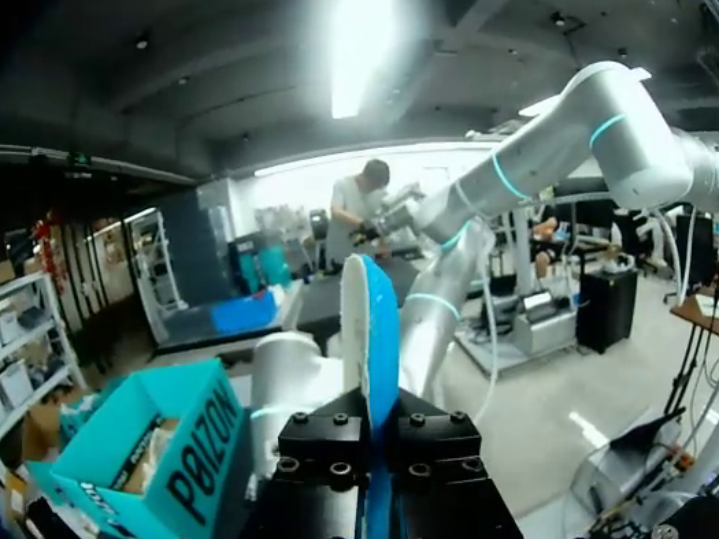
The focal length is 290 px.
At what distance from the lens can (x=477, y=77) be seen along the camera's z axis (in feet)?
10.118

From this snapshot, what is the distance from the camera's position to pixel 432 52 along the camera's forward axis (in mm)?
2424

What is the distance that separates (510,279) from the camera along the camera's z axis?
6.805ft

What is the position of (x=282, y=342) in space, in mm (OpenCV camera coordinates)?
(-102, 95, 364)

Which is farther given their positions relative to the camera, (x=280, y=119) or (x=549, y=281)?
(x=280, y=119)

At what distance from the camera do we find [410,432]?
0.074 meters

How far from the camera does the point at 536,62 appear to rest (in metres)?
2.444

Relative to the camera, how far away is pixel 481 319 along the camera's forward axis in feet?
7.242

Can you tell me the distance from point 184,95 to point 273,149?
2.015m

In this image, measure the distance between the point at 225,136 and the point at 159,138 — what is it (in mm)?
1268

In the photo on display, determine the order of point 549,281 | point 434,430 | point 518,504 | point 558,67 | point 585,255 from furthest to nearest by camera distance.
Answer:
1. point 558,67
2. point 549,281
3. point 585,255
4. point 518,504
5. point 434,430

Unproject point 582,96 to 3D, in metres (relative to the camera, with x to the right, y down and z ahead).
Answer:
(0.267, -0.221, 0.227)

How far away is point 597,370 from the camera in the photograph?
1.279 metres

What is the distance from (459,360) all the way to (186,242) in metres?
2.012

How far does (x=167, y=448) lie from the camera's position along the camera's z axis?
0.931 feet

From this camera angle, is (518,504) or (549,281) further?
(549,281)

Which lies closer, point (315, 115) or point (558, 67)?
point (558, 67)

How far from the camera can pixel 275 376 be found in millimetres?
329

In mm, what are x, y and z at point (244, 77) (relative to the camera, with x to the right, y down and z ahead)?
(-1417, -2328, 2731)

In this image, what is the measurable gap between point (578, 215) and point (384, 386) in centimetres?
213.8

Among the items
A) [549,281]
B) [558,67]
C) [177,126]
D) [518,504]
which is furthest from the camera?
[177,126]

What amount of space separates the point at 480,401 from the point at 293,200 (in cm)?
415.1

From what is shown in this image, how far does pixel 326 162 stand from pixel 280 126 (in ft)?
3.572
